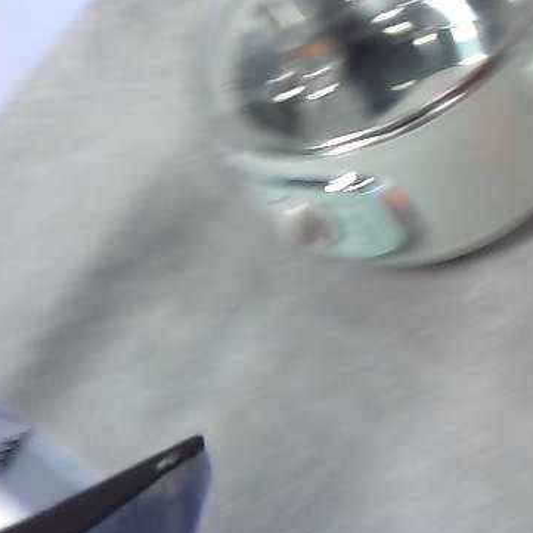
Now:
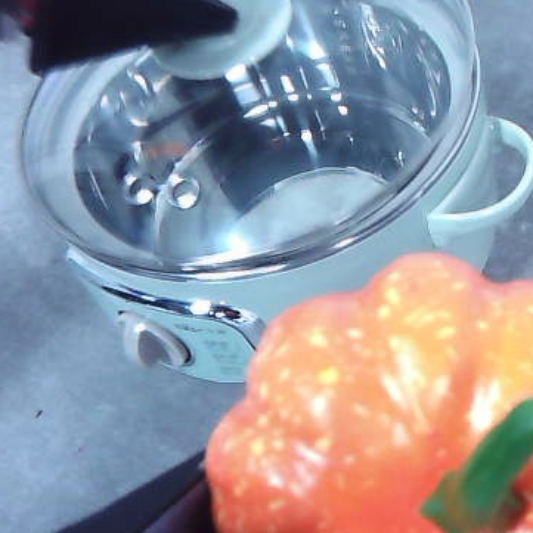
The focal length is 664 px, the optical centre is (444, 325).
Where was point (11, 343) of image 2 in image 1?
[205, 255]
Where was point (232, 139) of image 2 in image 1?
[357, 49]
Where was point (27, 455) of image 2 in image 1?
[227, 340]
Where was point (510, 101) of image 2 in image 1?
out of view
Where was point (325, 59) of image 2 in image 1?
out of view
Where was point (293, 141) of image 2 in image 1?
[410, 42]
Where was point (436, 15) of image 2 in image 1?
out of view
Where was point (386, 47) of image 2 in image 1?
out of view
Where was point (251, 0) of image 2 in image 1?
out of view
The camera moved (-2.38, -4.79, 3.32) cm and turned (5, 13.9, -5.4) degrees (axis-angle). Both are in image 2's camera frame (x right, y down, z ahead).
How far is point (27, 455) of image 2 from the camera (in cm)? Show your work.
Match in image 1: (227, 340)
Lens distortion: small
With the camera's turn undone = (227, 340) rotated by (-5, -13.9, 5.4) degrees = (24, 372)
Shift in y = 372 - 455 = -83 px
Pixels from centre = 372 - 325 = 47 px
Depth = (focal length * move down - pixels from centre * move ahead) / shift = (664 * (-4.79) - 47 * 3.32) / (-83) = (-3180.56 - 156.04) / (-83) = -3336.6 / (-83) = 40.2 cm
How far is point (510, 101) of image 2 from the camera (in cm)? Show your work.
Match in image 1: out of view, so can't triangulate
Depth ≈ 53.0 cm
